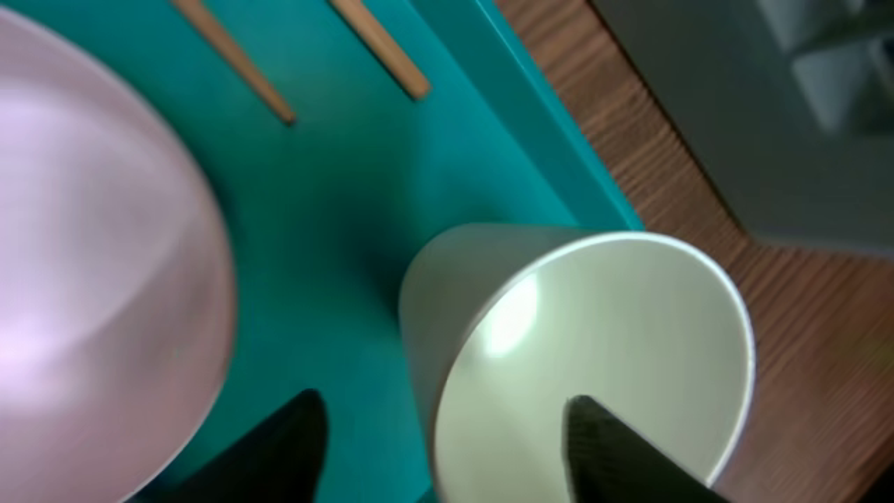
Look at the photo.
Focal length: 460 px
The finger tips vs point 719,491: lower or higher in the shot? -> higher
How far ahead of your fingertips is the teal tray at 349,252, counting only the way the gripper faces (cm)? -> about 7 cm
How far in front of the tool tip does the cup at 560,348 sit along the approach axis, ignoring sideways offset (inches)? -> about 2 in
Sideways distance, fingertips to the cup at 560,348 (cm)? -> right: 4 cm
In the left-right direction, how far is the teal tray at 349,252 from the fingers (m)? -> left: 0.03 m
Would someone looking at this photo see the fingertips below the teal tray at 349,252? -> yes
